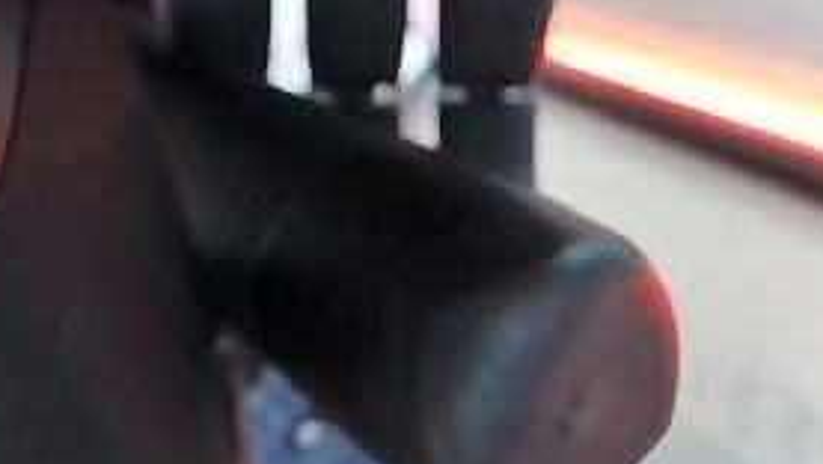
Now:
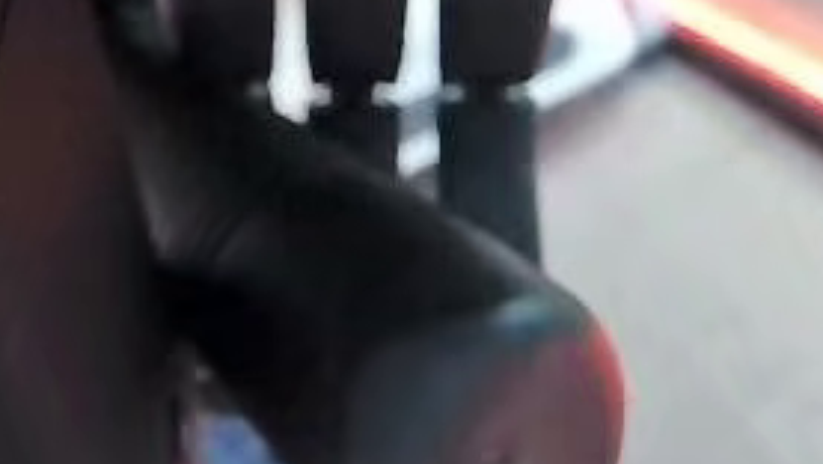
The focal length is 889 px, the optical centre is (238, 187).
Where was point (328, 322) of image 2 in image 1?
on the gripper
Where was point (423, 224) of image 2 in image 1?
on the gripper
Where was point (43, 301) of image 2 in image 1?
on the gripper
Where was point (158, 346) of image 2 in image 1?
on the gripper
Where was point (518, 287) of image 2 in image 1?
on the gripper
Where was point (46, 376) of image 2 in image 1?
on the gripper
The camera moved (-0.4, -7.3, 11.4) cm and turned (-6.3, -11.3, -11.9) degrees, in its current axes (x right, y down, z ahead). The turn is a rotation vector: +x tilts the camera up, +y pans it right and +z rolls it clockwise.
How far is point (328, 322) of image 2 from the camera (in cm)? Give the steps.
In image 1: it moves with the camera, so can't triangulate
Depth ≈ 7.9 cm
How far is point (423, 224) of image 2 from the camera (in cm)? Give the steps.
In image 1: it moves with the camera, so can't triangulate
Depth ≈ 8.5 cm
